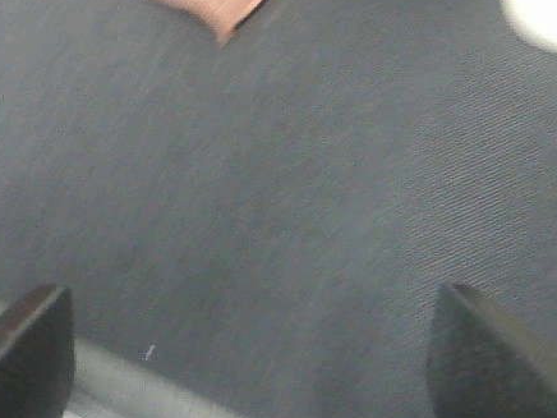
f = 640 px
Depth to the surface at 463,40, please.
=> The surface at 463,40 is at a depth of 14.2 inches.
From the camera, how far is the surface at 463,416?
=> The depth of the surface at 463,416 is 4.3 inches.
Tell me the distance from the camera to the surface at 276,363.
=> The camera sees the surface at 276,363 at a depth of 12.5 inches.
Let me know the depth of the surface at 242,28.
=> The surface at 242,28 sits 14.2 inches from the camera.
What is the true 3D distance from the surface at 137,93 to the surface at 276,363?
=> From the surface at 137,93 to the surface at 276,363 it is 6.4 inches.
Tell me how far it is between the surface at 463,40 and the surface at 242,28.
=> In the real scene, the surface at 463,40 and the surface at 242,28 are separated by 4.9 inches, point to point.
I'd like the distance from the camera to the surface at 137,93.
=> In this image, the depth of the surface at 137,93 is roughly 13.8 inches.
